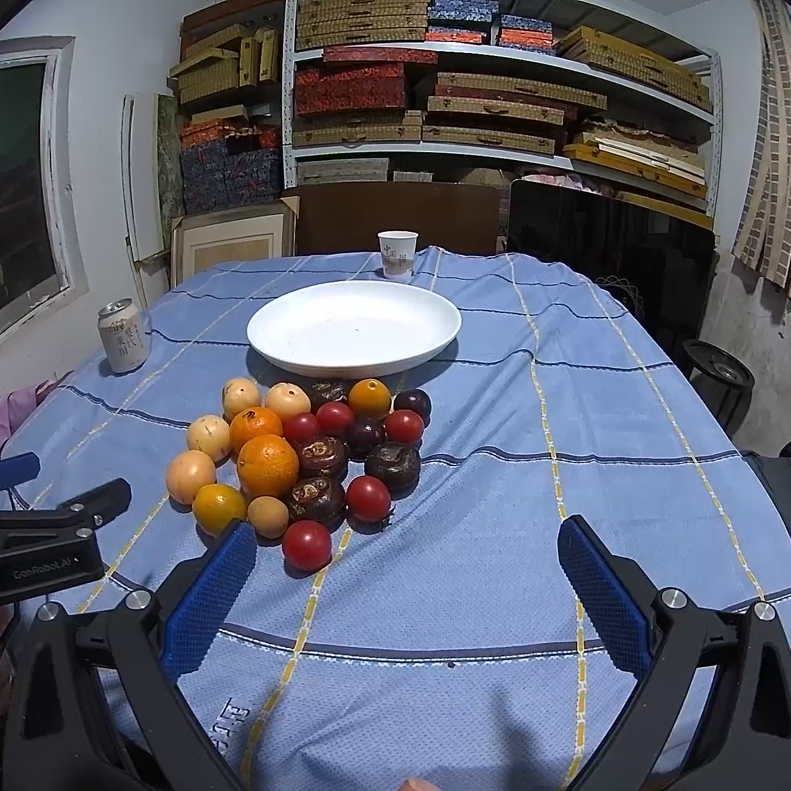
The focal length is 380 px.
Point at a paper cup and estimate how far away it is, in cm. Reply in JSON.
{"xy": [398, 245], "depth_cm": 61.8}
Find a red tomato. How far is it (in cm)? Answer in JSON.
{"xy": [306, 545], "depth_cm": 20.5}
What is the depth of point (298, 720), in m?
0.133
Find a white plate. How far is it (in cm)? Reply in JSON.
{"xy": [353, 328], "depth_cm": 46.9}
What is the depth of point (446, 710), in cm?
14.1
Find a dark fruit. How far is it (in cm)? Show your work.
Position in the image: (394, 462)
Edges: (374, 449), (417, 481)
Size in pixels = sqrt((417 - 374)^2 + (481 - 449)^2) = 54 px
Real size ≈ 3.9 cm
Distance = focal length * real size / size in pixels = 380 * 3.9 / 54 = 27.4 cm
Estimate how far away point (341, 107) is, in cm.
104.1
